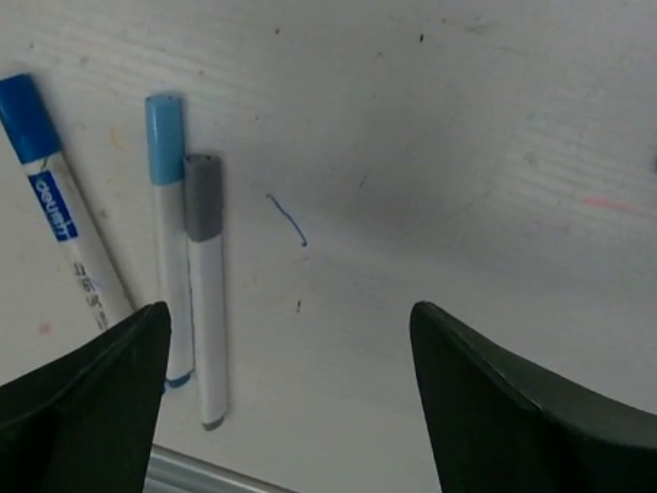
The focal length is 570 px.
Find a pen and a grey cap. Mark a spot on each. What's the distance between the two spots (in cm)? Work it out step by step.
Pen: at (31, 132), depth ≈ 20.6 cm
Grey cap: at (204, 168), depth ≈ 20.2 cm
Offset in the image plane ≈ 6.5 cm
Depth offset = 20.6 − 20.2 = 0.4 cm
Total distance = √(offset in the image plane² + depth offset²) = √(6.5² + 0.4²) = 6.5 cm
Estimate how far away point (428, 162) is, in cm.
19.0
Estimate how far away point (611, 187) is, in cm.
18.1
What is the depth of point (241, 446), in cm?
25.8
